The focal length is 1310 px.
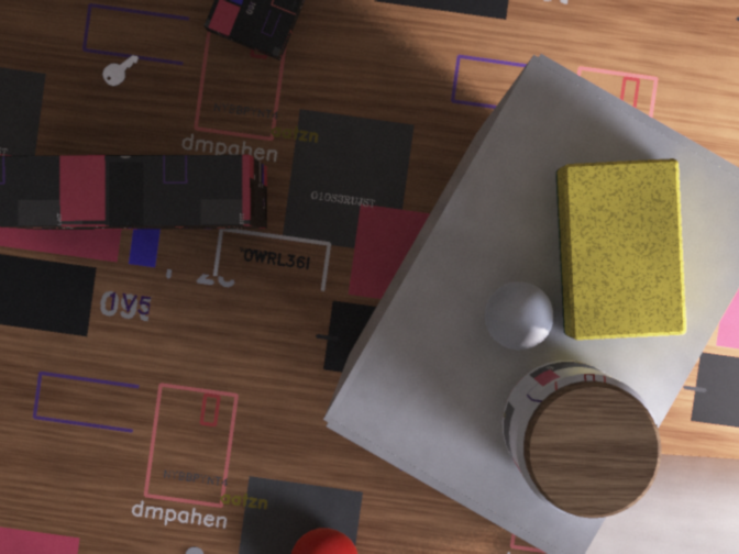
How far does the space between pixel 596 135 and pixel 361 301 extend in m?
0.55

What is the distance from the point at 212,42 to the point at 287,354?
31.6cm

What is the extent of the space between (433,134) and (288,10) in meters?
0.18

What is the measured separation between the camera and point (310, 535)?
49.62 inches

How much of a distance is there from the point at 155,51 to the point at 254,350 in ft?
1.02

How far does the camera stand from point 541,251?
78.4 cm

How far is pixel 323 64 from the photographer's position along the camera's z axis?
1.29 meters

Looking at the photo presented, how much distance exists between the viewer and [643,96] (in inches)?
50.78

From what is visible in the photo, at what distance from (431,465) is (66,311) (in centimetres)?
62.1

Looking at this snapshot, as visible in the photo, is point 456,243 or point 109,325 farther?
point 109,325

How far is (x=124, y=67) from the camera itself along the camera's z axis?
4.247 ft

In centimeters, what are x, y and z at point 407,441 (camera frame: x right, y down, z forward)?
(2.3, 9.9, 78.7)

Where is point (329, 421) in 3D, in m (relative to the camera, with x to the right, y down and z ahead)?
(-0.024, 0.087, 0.787)

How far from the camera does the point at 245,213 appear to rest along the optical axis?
1.14 m

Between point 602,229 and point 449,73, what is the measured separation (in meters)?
0.58

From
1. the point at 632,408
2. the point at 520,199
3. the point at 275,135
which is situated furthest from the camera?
the point at 275,135

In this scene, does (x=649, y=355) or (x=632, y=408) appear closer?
(x=632, y=408)

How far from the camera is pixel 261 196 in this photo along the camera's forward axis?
1234 mm

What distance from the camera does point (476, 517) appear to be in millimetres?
1300

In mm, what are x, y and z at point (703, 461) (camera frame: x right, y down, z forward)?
(322, 177, 1262)

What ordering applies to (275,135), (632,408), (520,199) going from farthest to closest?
(275,135), (520,199), (632,408)

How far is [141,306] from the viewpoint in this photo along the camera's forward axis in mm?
1301
